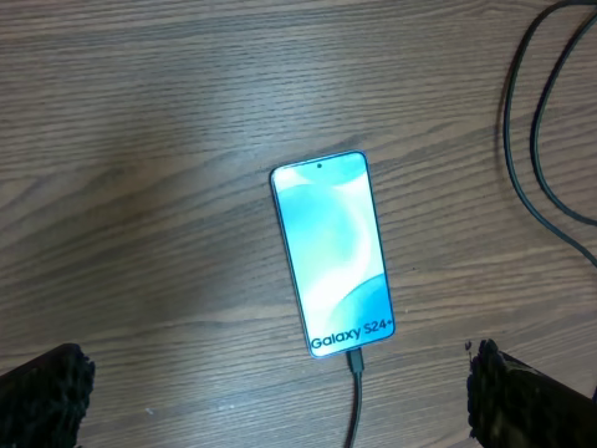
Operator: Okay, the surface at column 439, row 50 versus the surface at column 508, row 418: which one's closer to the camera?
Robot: surface at column 508, row 418
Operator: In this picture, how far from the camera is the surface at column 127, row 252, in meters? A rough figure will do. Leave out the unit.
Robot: 0.29
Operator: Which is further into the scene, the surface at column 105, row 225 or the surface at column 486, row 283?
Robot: surface at column 486, row 283
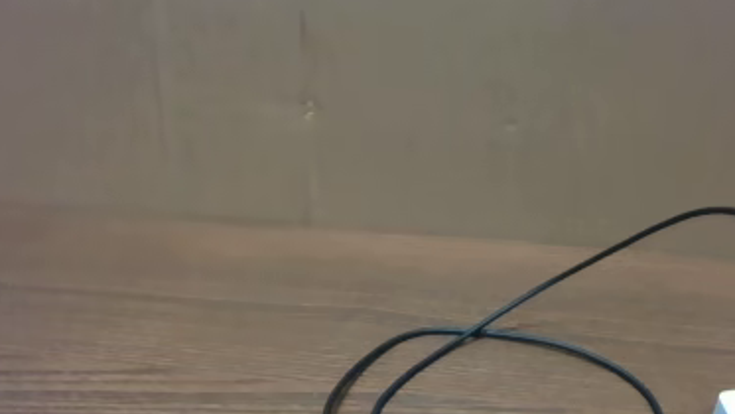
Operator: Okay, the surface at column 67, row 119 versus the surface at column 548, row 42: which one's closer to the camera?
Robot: surface at column 548, row 42
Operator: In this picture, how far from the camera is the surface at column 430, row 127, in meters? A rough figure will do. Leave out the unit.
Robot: 0.60
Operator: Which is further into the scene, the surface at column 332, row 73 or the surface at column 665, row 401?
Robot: surface at column 332, row 73
